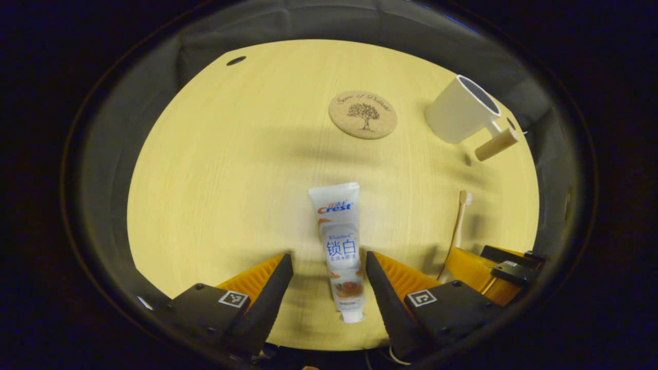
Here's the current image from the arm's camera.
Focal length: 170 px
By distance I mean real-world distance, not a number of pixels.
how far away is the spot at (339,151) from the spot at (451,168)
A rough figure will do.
7 in.
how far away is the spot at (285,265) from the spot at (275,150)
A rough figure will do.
6 in.
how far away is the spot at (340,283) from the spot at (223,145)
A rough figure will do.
9 in.
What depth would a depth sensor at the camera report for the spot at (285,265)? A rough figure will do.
5 in.
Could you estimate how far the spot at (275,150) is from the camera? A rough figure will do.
7 in.
